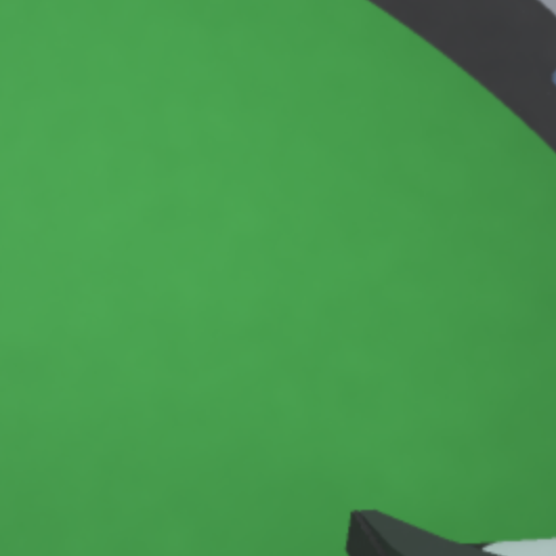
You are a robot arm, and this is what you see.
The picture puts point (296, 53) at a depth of 13.2in.
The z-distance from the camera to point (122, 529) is 6.8in.
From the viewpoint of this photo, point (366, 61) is 14.3in away.
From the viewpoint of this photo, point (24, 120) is 9.1in away.
